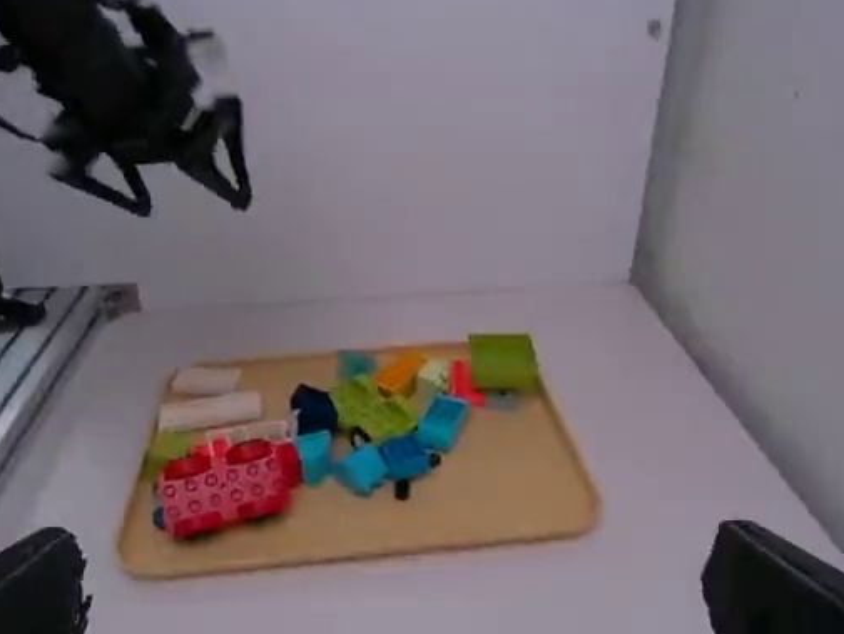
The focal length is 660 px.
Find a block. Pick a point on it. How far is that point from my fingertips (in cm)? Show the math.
Where the fingertips would meet: pixel (397, 561), depth ≈ 9.5 cm
Block: pixel (503, 358), depth ≈ 63.8 cm
Forward = object depth − fingertip depth = 63.8 − 9.5 = 54.3 cm
Right of the fingertips ≈ 10.7 cm
Down from the fingertips ≈ 0.2 cm
Distance = √(forward² + right² + down²) = √(54.3² + 10.7² + 0.2²) = 55.3 cm
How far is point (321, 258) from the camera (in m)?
0.808
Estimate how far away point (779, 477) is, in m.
0.554
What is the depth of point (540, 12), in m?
0.678
